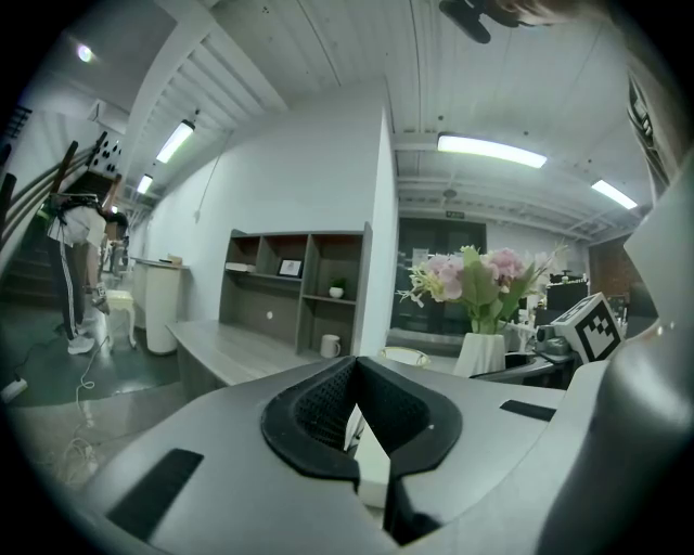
Straight-line distance, the grey table located at (234,349) to pixel (455,158) in feet? Number only. -> 9.6
Straight-line distance, pixel (428,220) to the mug located at (331,345) in feet? Number only. -> 10.1
Straight-line distance, pixel (337,365) to pixel (424,140) in feet? Number only. -> 7.3
Straight-line distance, pixel (403,185) to pixel (285,146) in feet? Number only. -> 6.0
how far away is the mug located at (331,345) from the camera in this shot
(Unit: feet) Number only. -> 2.2
Find the distance between the grey table located at (234,349) and the camera. (Unit: feet) Number only. -> 2.0
Pixel (424,140) — depth in feet? Number only. -> 4.6
How much distance separates the camera from pixel (423,173) in feet? Number only. -> 6.9
